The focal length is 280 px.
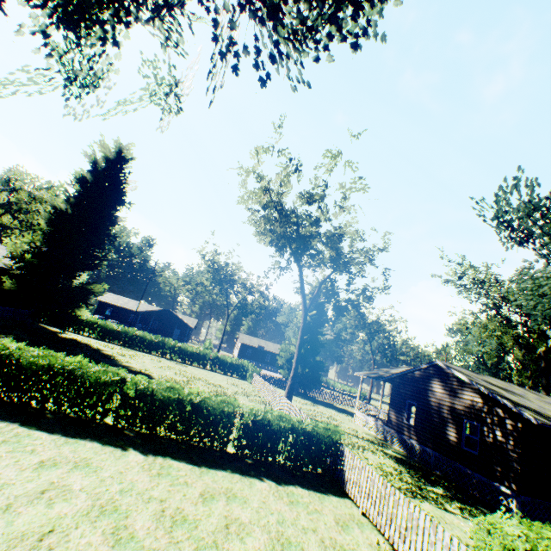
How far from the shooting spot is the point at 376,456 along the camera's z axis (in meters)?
16.5

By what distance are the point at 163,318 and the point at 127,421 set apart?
51.1 meters

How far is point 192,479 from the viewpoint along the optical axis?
7941 millimetres

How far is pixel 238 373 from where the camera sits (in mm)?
34719

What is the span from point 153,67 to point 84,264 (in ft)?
70.9

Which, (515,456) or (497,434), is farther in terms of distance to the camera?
(497,434)

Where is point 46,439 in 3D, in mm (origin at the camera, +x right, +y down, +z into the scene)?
(-6480, 4632, 7781)

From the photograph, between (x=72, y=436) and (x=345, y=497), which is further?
(x=345, y=497)

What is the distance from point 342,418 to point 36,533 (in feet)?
86.1

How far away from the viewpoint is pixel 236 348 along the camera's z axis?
74.4m

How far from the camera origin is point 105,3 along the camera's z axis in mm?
9781

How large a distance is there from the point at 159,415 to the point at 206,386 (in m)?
13.4

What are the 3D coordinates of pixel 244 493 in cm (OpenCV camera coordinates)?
(-89, 637, 804)

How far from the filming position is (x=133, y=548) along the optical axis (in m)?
5.04

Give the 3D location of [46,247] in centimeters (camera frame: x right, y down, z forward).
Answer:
(-2102, -256, 2523)

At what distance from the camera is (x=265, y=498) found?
8141 mm

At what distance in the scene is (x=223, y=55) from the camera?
5.48m

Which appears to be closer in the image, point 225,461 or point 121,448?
point 121,448

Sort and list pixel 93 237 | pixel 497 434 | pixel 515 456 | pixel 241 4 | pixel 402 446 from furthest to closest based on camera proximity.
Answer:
1. pixel 93 237
2. pixel 402 446
3. pixel 497 434
4. pixel 515 456
5. pixel 241 4

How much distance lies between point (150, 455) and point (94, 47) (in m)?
14.7

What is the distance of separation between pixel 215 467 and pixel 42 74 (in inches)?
545

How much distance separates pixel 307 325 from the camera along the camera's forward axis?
3644cm

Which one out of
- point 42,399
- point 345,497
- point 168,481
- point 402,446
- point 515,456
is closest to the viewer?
point 168,481
